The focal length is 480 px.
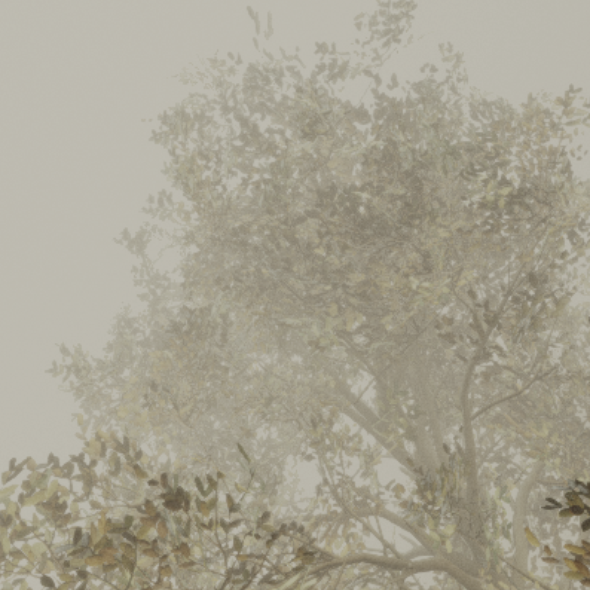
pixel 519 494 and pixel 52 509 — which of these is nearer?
pixel 52 509

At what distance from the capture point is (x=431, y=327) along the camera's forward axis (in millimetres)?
8971

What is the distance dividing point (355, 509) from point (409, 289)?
321cm

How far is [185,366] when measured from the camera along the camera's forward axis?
277 inches

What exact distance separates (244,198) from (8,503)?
16.6 feet

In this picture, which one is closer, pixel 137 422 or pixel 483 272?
pixel 137 422

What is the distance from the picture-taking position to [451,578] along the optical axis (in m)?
8.77

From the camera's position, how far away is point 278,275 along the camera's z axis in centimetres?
666

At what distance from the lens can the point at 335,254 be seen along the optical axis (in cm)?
625

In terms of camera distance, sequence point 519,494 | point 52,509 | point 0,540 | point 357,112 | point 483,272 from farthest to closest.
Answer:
point 483,272 → point 519,494 → point 357,112 → point 0,540 → point 52,509

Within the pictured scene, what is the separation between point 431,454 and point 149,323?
615 centimetres

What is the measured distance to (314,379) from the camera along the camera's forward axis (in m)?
10.1

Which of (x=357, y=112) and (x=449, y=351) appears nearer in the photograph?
(x=357, y=112)

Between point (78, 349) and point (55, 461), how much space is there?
10.2 feet

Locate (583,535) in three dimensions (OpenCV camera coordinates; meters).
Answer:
(4.89, 3.99, 8.29)

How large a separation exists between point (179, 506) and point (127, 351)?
19.6 ft

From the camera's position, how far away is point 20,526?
14.7ft

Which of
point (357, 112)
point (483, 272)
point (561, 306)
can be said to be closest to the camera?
point (561, 306)

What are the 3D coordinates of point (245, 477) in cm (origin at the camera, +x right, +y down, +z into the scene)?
(-89, 350, 1016)

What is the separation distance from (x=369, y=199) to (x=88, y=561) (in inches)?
180

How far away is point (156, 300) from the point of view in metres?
9.67

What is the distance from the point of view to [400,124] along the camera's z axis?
586cm

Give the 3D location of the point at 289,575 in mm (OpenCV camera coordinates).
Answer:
(-17, 2802, 5370)
